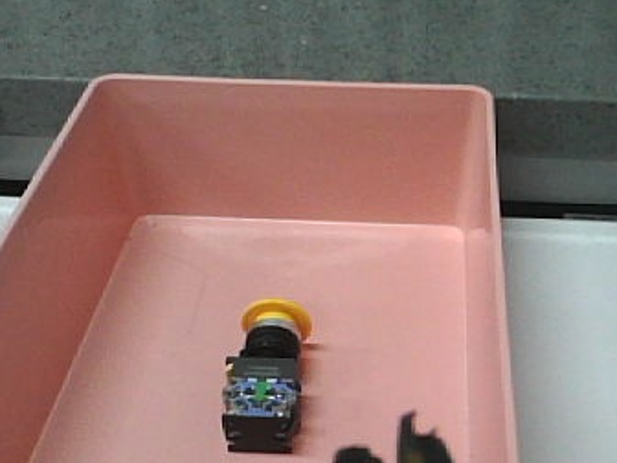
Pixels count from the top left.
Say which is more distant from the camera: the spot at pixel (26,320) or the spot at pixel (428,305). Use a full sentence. Of the spot at pixel (26,320) and the spot at pixel (428,305), the camera is farther from the spot at pixel (428,305).
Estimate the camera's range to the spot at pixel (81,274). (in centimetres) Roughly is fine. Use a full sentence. Relative to the camera, the spot at pixel (81,274) sits at a depth of 52 centimeters.
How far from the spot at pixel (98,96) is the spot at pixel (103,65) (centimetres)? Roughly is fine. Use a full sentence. In the real scene, the spot at pixel (103,65) and the spot at pixel (98,96) are separated by 4 centimeters, point to point.
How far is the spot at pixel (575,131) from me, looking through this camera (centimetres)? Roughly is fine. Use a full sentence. Along the camera's viewing axis, the spot at pixel (575,131) is 55 centimeters out.
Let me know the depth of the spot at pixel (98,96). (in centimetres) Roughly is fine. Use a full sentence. The camera sees the spot at pixel (98,96) at a depth of 55 centimeters.
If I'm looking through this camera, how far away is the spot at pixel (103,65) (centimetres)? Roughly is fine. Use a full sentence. The z-distance from the camera to the spot at pixel (103,65) is 59 centimeters.
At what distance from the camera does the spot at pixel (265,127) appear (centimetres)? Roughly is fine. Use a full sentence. The camera depth at the spot at pixel (265,127) is 56 centimeters.
